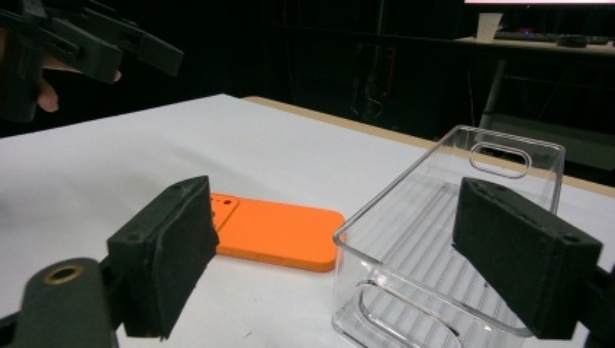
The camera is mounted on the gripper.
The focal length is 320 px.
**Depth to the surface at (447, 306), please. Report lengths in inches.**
~5.5 inches.

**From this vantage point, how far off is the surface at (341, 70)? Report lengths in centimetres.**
~168.9 centimetres.

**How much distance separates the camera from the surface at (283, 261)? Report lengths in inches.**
~10.0 inches.

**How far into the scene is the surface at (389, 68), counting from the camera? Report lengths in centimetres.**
~209.4 centimetres.

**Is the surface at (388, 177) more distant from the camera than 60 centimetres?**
Nope.

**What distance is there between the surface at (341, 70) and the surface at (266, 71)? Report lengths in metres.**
~0.405 metres.

